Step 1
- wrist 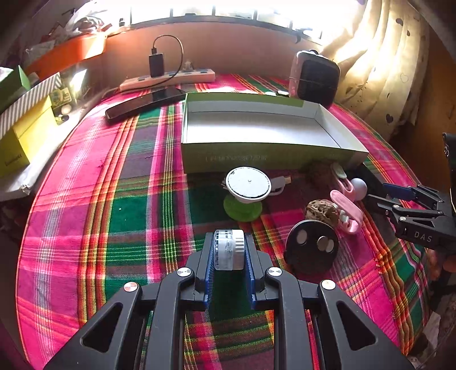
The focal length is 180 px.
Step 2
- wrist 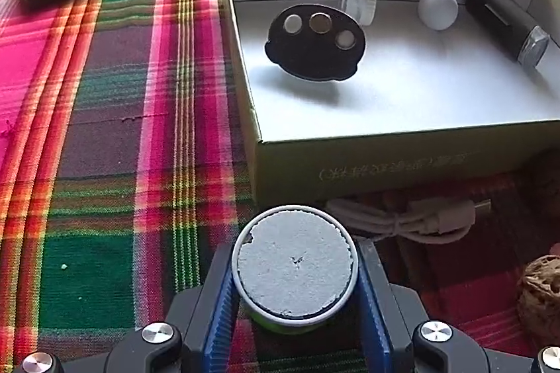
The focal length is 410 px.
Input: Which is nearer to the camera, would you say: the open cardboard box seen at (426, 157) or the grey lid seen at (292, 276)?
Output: the grey lid
